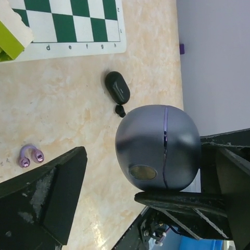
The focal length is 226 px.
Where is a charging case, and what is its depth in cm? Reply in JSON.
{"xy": [157, 147], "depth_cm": 11.0}
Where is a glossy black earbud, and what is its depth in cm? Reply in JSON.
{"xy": [120, 110], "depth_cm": 43.3}
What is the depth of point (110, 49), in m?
0.41
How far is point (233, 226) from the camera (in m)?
0.12
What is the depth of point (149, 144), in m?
0.11
